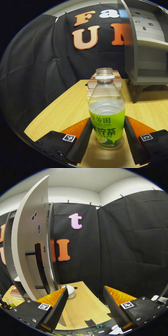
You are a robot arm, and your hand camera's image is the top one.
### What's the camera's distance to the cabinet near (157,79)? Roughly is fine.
Around 19 centimetres

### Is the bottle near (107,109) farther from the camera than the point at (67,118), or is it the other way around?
The point at (67,118)

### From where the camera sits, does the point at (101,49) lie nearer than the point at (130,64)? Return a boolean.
False

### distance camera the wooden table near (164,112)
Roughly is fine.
Around 15 centimetres

